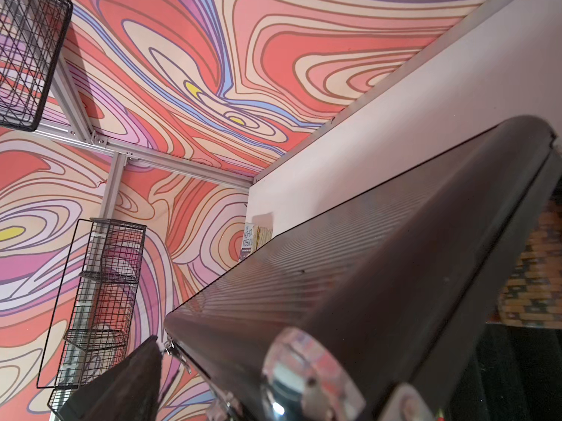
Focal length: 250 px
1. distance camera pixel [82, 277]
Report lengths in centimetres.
52.8 centimetres
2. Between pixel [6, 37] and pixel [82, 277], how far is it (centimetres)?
44.4 centimetres
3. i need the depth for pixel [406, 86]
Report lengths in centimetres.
33.9 centimetres
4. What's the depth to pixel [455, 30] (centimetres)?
30.9 centimetres
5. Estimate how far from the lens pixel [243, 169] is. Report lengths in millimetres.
754 millimetres
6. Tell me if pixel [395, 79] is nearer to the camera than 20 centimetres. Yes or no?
no
